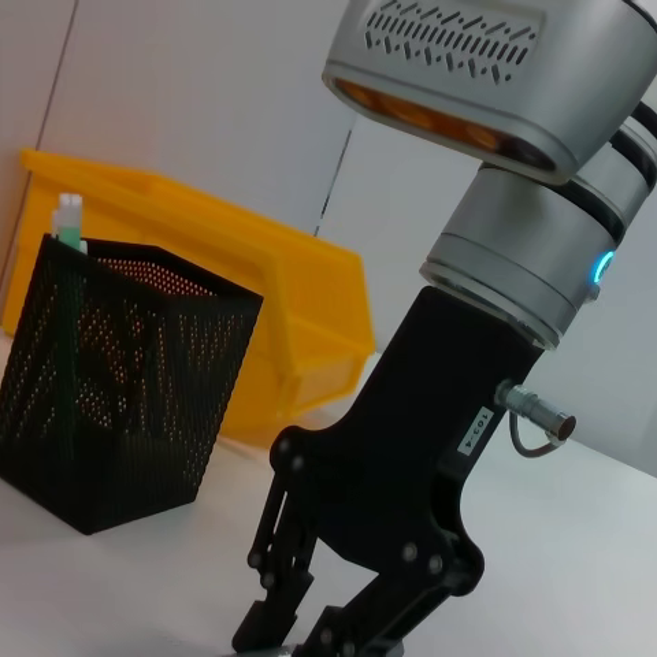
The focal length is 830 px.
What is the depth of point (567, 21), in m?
0.216
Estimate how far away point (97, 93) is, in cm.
57.2
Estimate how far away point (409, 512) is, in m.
0.259
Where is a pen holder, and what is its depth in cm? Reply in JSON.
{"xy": [132, 338], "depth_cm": 34.2}
